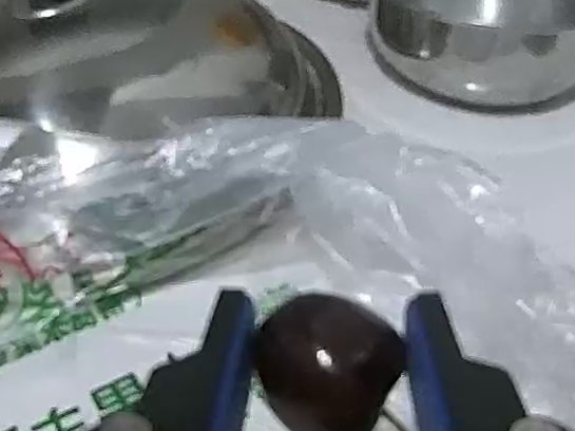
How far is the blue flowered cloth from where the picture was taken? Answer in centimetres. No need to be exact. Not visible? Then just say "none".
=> none
